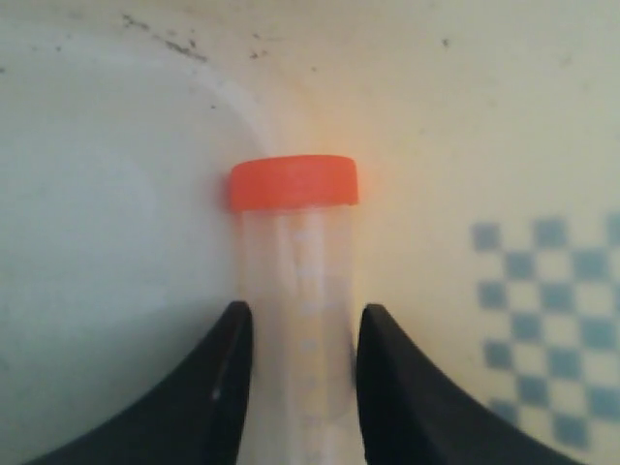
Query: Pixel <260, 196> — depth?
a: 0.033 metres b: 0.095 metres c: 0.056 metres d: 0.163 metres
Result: b
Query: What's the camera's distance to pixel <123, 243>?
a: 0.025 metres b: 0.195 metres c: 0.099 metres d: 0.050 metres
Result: c
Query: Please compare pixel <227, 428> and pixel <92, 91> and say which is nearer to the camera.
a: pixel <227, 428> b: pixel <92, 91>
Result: a
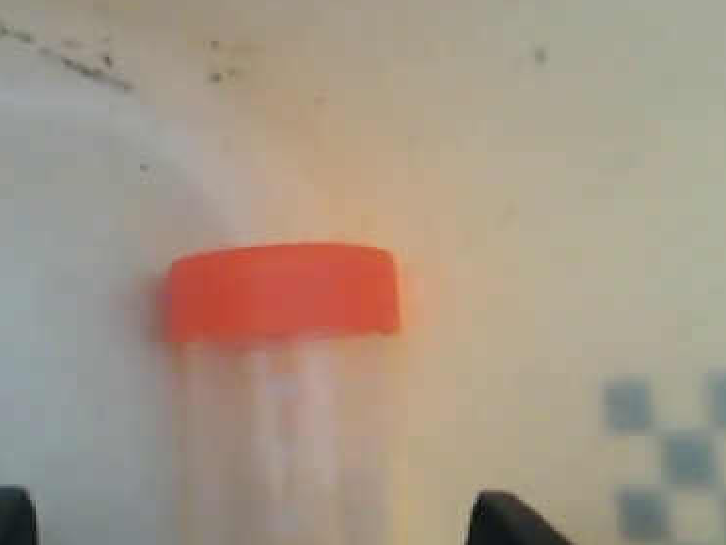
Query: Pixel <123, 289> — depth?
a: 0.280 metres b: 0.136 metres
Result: b
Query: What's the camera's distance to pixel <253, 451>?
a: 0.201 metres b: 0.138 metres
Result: b
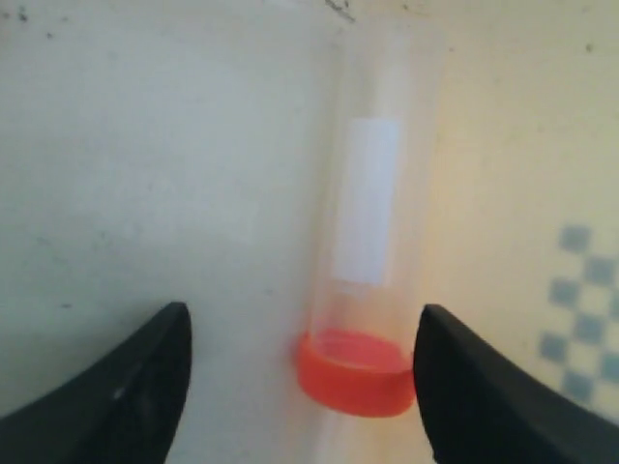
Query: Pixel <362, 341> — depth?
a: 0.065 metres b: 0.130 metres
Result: b
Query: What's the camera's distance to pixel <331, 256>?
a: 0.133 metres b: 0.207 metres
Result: a
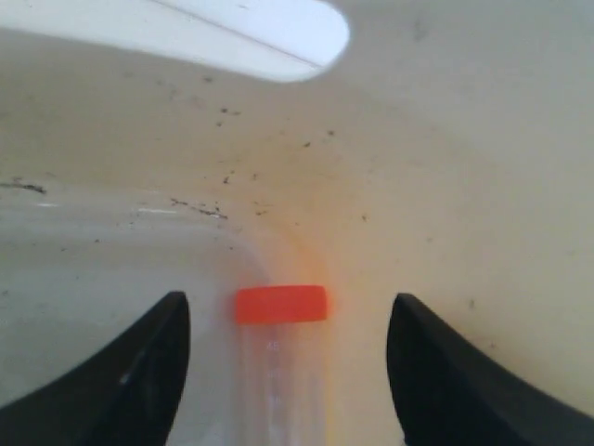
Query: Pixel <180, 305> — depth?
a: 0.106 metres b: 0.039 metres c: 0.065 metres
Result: a
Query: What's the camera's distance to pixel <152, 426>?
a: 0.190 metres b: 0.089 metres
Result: b
